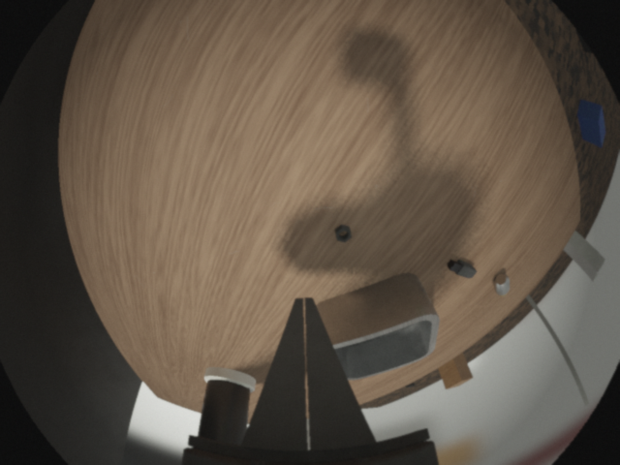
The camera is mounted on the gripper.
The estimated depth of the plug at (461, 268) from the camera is 0.145 m.
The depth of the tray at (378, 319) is 0.133 m.
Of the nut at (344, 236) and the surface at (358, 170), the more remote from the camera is the nut at (344, 236).
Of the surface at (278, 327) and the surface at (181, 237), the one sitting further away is the surface at (278, 327).
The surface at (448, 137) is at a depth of 0.099 m.
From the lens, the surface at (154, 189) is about 0.110 m away.
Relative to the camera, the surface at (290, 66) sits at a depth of 0.080 m.
